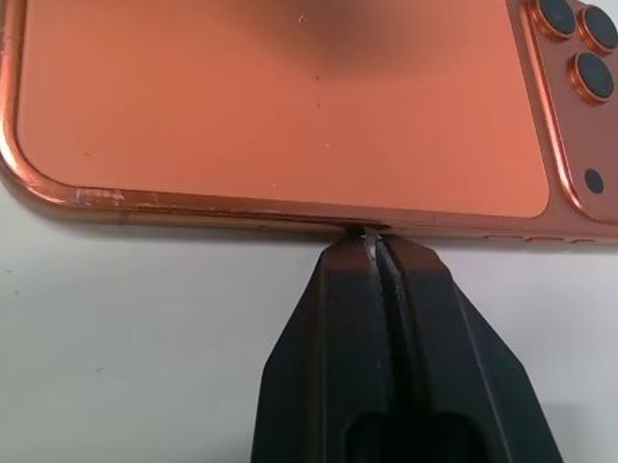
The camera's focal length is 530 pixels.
As far as I can tell, the point at (183, 124) is 88 mm from the camera.
As far as I can tell, the point at (41, 272) is 83 mm from the camera.
As far as I can tell, the point at (252, 237) is 95 mm from the camera.
As far as I can tell, the point at (578, 400) is 119 mm from the camera.
As far as I can tell, the point at (488, 74) is 126 mm from the camera.
As far as I can tell, the point at (330, 43) is 106 mm from the camera.
The point at (12, 172) sits 80 mm from the camera.
